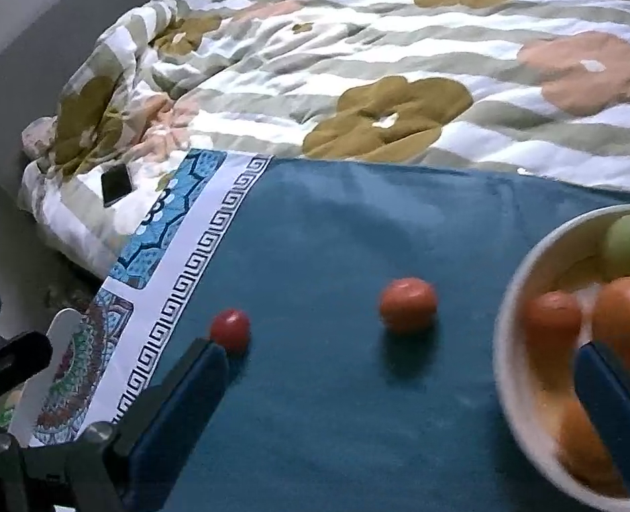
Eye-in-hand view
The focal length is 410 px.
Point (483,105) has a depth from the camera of 61 cm.
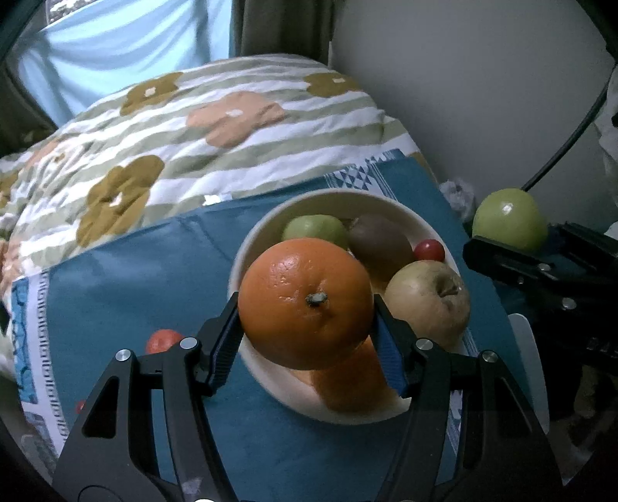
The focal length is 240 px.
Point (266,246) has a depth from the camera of 19 cm.
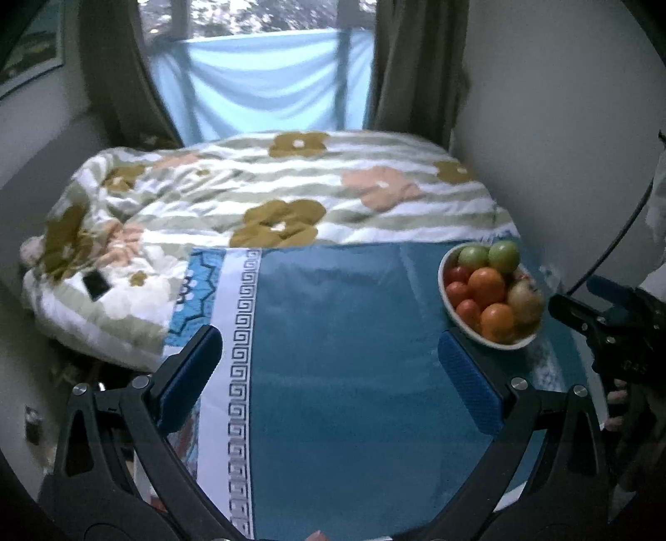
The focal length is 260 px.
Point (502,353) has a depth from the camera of 29 cm.
